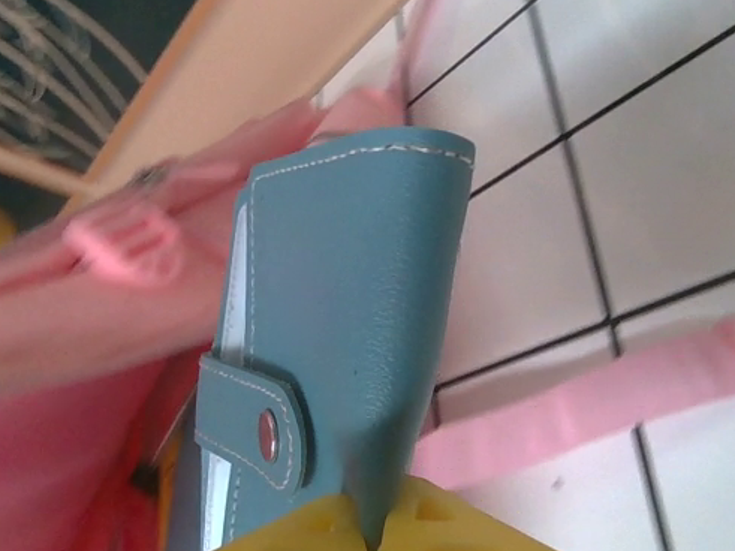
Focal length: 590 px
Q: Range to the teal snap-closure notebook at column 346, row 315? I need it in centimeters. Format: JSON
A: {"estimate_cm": 9.0}
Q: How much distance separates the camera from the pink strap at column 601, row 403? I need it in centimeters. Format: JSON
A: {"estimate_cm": 23.0}
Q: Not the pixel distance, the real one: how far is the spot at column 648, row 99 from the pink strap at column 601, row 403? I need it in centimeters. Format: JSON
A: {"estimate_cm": 13.4}
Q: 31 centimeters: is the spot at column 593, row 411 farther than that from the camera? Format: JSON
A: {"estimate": false}
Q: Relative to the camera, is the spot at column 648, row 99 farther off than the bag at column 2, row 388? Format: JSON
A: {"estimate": true}
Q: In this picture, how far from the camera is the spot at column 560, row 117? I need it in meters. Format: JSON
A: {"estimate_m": 0.297}
